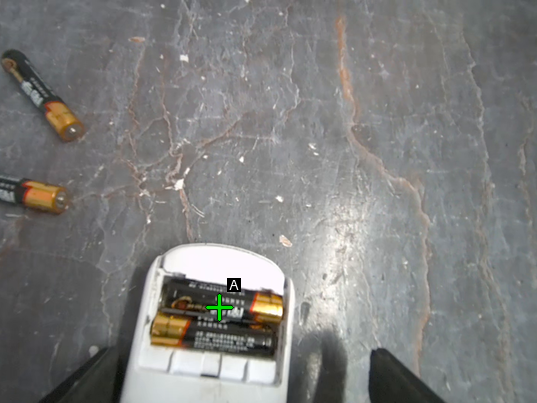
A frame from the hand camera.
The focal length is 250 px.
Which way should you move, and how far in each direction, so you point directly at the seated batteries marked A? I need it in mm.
Left 7 mm, up 20 mm.
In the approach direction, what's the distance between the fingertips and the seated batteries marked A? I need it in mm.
7 mm.
